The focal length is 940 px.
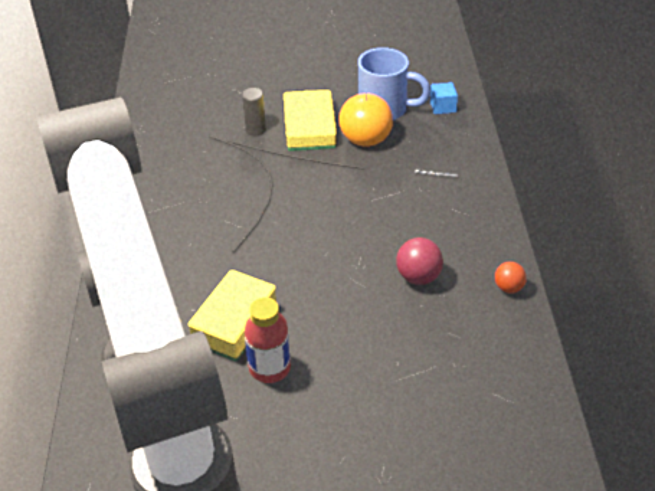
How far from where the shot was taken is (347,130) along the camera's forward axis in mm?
1309

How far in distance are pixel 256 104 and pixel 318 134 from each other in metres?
0.098

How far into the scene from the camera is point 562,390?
3.388ft

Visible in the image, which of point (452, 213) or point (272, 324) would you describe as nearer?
point (272, 324)

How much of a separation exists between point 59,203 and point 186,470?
132.6 centimetres

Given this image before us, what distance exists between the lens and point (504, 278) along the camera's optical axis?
111.3 cm

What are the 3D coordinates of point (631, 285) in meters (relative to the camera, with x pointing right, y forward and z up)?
(0.672, 2.069, -0.089)

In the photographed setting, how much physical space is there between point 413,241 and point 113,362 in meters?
0.607

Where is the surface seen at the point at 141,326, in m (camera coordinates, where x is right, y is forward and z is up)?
(-0.115, 0.587, -0.050)

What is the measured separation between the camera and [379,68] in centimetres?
139.7

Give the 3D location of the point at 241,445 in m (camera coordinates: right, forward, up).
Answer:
(-0.090, 0.993, -0.210)

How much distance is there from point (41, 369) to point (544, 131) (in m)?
1.437

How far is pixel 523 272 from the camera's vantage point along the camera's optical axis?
1117mm

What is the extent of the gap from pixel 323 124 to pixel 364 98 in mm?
73

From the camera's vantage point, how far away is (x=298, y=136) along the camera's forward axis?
1319 millimetres

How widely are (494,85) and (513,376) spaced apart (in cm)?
169.6

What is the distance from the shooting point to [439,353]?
1.073 m

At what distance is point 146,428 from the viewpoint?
0.559 m

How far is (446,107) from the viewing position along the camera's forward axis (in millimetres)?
1385
